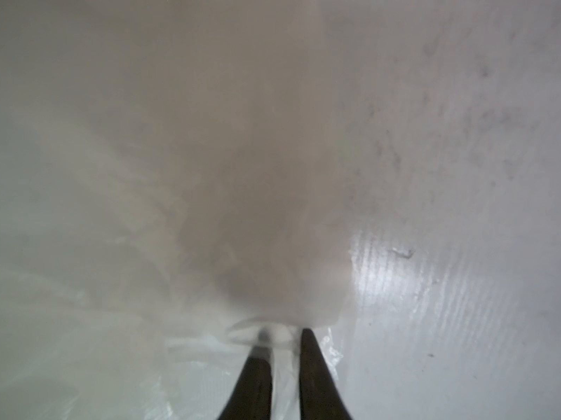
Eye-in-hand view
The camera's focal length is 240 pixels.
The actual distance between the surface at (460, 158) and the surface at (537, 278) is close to 6 centimetres.
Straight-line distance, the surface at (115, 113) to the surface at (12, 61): 3 centimetres.
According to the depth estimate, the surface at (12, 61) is 7 centimetres from the camera.
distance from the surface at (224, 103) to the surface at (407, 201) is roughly 7 centimetres
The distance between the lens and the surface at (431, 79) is 7 centimetres.
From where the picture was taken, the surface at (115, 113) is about 8 centimetres away.
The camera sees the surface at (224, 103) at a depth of 7 centimetres.
